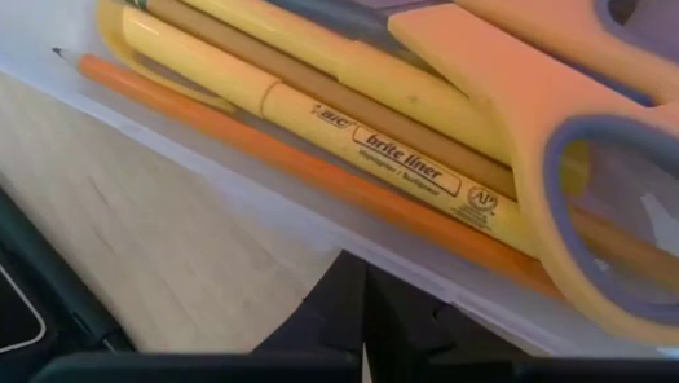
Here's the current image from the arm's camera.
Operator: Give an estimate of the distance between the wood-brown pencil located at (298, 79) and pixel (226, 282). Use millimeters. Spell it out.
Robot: sixty-two millimetres
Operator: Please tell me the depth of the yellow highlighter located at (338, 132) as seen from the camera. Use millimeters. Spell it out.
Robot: one hundred six millimetres
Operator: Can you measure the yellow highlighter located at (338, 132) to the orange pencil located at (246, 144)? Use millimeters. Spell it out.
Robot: twenty-eight millimetres
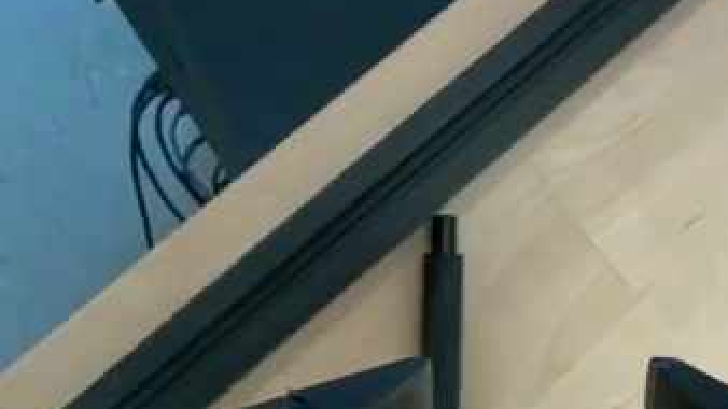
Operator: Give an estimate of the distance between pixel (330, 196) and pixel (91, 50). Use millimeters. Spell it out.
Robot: nine hundred ninety-one millimetres
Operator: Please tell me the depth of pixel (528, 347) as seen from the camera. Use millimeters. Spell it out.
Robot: one hundred seventy-one millimetres
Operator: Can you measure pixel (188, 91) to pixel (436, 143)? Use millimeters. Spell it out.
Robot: three hundred ninety-nine millimetres
